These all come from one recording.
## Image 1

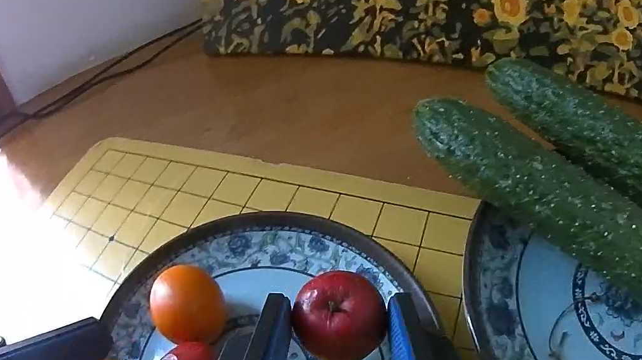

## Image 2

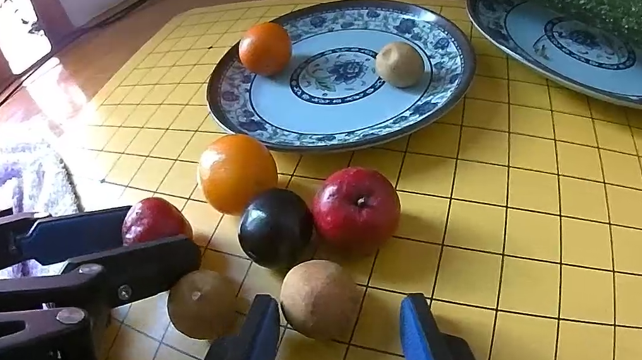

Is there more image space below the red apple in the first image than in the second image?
no
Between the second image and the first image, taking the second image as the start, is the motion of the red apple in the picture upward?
no
